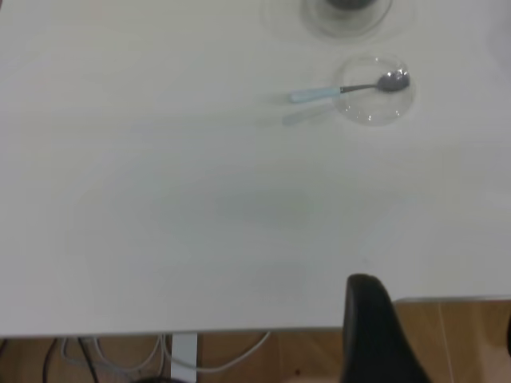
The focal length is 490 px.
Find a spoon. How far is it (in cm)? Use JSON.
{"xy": [393, 81], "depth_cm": 55.1}
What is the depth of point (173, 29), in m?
0.592
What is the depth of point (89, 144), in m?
0.532
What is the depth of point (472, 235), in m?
0.481
